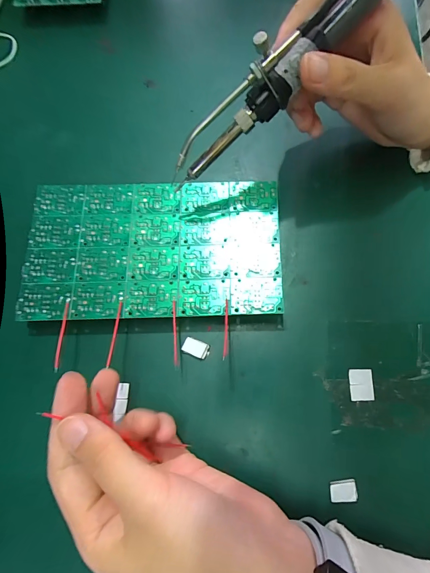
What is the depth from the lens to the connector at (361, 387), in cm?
20.6
